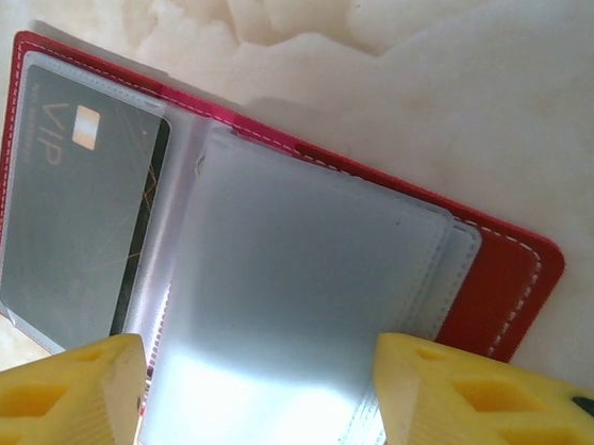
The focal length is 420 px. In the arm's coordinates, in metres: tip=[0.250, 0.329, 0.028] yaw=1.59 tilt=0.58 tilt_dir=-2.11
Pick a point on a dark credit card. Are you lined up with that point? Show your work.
Dark credit card: pixel (77, 218)
Spot straight below the gripper: (274, 340)
Gap right in the image ~ -0.066 m
Gap up in the image ~ 0.023 m
Image right, in the arm's axes = (cos(yaw), sin(yaw)) = (cos(1.59), sin(1.59)) = (-0.019, 1.000)
Image up, in the arm's axes = (-sin(yaw), cos(yaw)) = (-1.000, -0.019)
Move = gap right * image right + gap up * image up = -0.066 * (-0.019, 1.000) + 0.023 * (-1.000, -0.019) = (-0.022, -0.066) m
Goal = tip + move = (0.250, 0.329) + (-0.022, -0.066) = (0.228, 0.263) m
Length of the move = sqrt((-0.022)**2 + (-0.066)**2) = 0.070 m
Lined up (within 0.02 m)? 0.070 >= 0.02, so no
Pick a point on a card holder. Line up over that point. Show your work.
Card holder: pixel (513, 266)
Spot straight below the gripper: (274, 340)
Gap right in the image ~ 0.047 m
Gap up in the image ~ 0.023 m
Image right, in the arm's axes = (cos(yaw), sin(yaw)) = (cos(1.59), sin(1.59)) = (-0.019, 1.000)
Image up, in the arm's axes = (-sin(yaw), cos(yaw)) = (-1.000, -0.019)
Move = gap right * image right + gap up * image up = 0.047 * (-0.019, 1.000) + 0.023 * (-1.000, -0.019) = (-0.024, 0.047) m
Goal = tip + move = (0.250, 0.329) + (-0.024, 0.047) = (0.226, 0.376) m
Length of the move = sqrt((-0.024)**2 + 0.047**2) = 0.053 m
Lined up already (within 0.02 m)? 0.053 >= 0.02, so no
